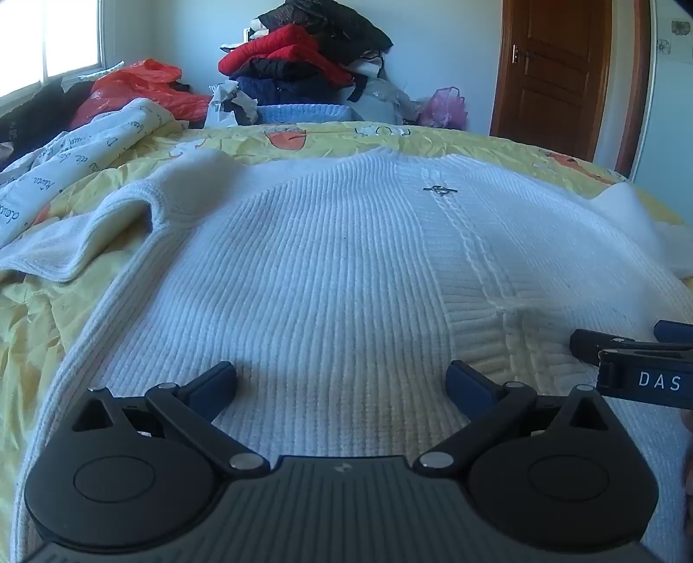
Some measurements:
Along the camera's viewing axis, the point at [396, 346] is 15.6 cm out.
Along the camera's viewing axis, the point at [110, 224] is 20.0 cm out.
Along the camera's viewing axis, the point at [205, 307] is 17.0 cm out.
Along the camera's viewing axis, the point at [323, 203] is 27.4 cm out.
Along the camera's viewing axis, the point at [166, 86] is 66.4 cm out.
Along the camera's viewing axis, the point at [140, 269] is 17.6 cm out.
